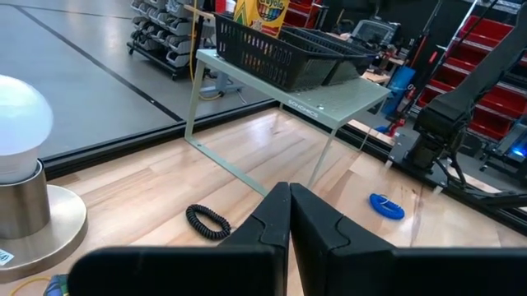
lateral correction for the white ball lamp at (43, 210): left
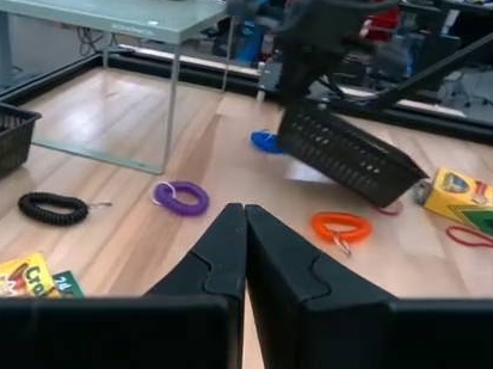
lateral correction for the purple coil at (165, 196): left
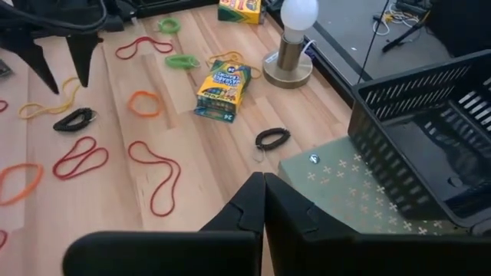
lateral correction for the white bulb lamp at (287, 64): right
